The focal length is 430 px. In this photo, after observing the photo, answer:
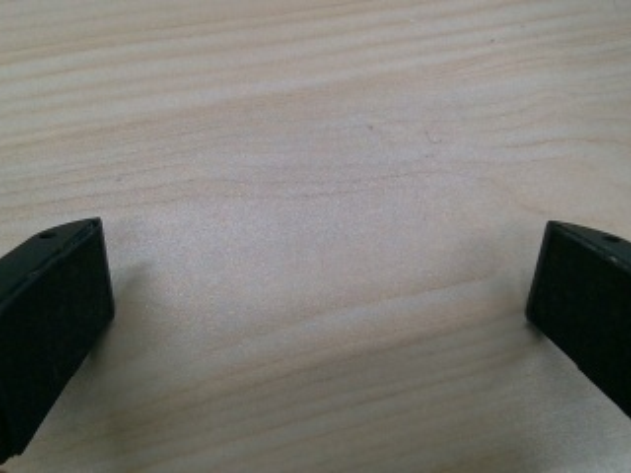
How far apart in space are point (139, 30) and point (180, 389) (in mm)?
99

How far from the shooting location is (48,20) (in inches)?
4.70

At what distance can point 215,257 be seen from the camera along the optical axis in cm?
9.9

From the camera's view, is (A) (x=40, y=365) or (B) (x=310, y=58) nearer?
(A) (x=40, y=365)

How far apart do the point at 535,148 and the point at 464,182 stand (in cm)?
2.2

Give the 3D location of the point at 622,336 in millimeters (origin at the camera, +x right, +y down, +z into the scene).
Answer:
(48, 16, 69)

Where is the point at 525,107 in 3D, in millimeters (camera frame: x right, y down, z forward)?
(57, -35, 118)

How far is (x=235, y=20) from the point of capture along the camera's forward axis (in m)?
0.123

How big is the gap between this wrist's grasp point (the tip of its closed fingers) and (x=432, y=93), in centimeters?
5.0

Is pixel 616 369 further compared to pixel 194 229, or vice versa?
pixel 194 229

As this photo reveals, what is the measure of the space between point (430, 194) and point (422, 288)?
24 millimetres

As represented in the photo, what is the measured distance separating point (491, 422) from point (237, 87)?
0.101m

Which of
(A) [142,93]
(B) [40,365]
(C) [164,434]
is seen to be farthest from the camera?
(A) [142,93]

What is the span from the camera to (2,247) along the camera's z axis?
0.317 ft

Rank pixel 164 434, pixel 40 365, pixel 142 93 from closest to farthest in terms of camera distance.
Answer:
1. pixel 40 365
2. pixel 164 434
3. pixel 142 93

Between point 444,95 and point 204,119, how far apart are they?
0.214 ft

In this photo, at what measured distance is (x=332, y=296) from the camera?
98 millimetres

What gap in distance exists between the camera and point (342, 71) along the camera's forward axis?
11.9 cm

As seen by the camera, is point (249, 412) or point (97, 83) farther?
point (97, 83)

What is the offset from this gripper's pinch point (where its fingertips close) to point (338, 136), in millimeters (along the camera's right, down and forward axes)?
(2, -28, 0)

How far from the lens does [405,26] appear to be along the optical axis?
126 mm

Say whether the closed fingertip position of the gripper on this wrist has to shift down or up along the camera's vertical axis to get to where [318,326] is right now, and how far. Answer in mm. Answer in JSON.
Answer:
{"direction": "down", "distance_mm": 18}

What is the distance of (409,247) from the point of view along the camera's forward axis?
10.3 centimetres

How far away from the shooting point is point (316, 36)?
12.3 cm

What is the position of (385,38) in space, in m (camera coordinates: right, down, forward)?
(0.020, -0.057, 0.124)

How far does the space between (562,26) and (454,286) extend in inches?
3.48

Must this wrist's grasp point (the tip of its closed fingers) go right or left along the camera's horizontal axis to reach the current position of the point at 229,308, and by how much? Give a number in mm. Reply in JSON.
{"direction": "left", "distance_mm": 23}
